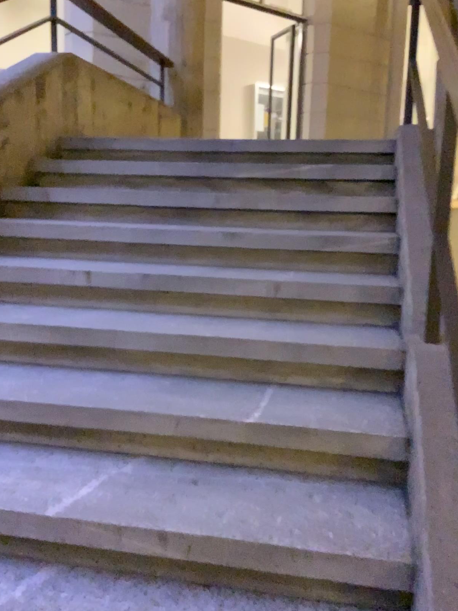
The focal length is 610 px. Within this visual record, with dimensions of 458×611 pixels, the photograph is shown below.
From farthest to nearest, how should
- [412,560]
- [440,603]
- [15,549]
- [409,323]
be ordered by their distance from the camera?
1. [409,323]
2. [15,549]
3. [412,560]
4. [440,603]

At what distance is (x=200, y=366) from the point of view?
2.04m

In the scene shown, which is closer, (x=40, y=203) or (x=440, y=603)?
(x=440, y=603)

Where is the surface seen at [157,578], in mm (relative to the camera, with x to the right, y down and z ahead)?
(-166, 637, 1433)

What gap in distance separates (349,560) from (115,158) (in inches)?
103

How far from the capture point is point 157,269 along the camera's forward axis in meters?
2.37

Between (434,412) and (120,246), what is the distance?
1644mm

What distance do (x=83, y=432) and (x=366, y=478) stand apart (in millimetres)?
833

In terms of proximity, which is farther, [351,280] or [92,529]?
[351,280]

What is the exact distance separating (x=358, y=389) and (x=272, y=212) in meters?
1.20

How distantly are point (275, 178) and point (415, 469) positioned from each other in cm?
190

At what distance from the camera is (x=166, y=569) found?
4.76ft

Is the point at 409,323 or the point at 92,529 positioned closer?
the point at 92,529

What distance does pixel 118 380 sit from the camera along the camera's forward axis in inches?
76.4

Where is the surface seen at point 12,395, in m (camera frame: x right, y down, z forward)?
(-0.65, 0.27, 1.84)

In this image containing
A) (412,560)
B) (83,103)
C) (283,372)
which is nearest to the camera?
(412,560)

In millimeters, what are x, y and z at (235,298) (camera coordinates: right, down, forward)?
(24, -28, 2336)

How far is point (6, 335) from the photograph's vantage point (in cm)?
213

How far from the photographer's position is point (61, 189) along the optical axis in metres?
3.02

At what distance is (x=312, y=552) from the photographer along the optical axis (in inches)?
52.3

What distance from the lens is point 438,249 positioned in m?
1.57

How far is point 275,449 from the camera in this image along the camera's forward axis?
1680 mm

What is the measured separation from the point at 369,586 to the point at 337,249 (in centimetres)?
147
